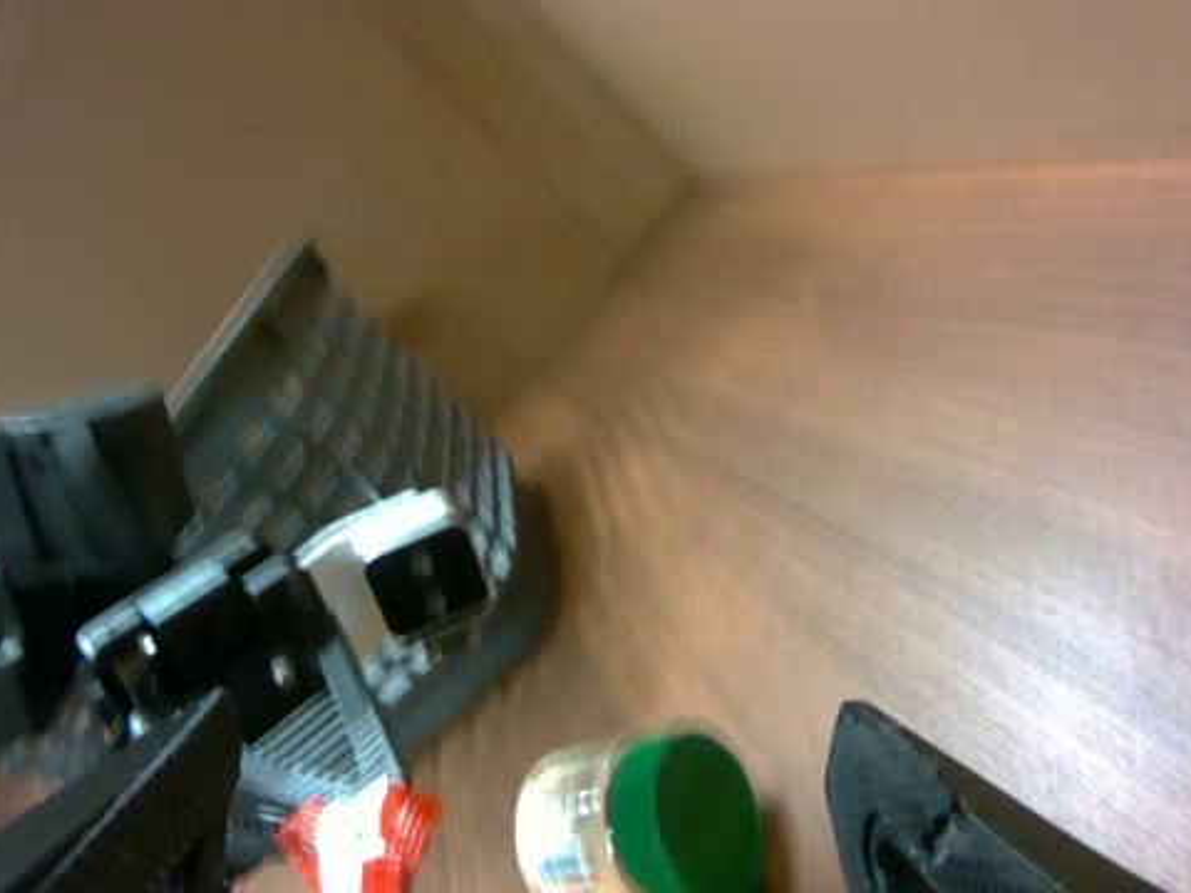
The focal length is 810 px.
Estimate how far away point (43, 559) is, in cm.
29.3
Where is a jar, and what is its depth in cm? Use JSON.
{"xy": [636, 822], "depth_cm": 29.2}
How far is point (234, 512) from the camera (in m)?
0.47
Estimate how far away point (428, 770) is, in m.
0.56
